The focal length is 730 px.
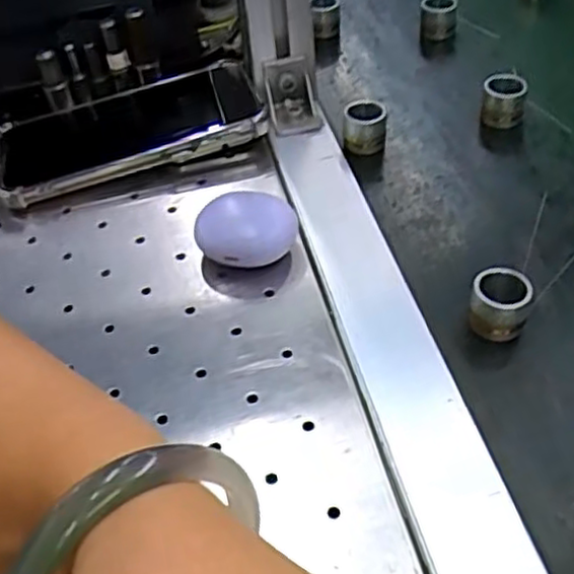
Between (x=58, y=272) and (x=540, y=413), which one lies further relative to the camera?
(x=58, y=272)

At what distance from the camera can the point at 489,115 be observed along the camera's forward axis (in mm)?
446

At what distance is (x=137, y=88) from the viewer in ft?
1.56

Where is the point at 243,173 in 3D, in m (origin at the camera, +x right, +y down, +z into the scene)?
(-0.027, -0.070, 0.450)

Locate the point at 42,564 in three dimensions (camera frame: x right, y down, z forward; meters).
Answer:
(-0.060, 0.068, 0.176)

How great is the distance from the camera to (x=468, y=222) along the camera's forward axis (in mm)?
392

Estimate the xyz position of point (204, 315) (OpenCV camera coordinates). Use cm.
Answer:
(-4.2, 1.5, 37.0)

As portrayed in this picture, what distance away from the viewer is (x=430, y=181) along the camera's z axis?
417 millimetres

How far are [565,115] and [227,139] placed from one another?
20.4 cm

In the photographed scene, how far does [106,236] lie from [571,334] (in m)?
0.24

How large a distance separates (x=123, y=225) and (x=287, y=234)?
10.2cm

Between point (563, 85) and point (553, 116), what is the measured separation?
4.6 cm

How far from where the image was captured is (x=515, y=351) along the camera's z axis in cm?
33.3

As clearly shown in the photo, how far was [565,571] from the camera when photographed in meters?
0.26

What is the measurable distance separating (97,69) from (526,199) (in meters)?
0.29

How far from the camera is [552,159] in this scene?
1.378 ft

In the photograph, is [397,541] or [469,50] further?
[469,50]

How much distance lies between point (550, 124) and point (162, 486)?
34.9 cm

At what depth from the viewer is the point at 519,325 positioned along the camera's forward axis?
327mm

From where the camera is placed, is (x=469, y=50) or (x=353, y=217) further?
(x=469, y=50)

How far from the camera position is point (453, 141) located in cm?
44.1

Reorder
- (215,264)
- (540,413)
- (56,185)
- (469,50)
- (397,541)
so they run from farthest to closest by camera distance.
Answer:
(469,50) > (56,185) > (215,264) > (540,413) > (397,541)

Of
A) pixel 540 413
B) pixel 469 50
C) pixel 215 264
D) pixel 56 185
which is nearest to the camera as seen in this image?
pixel 540 413
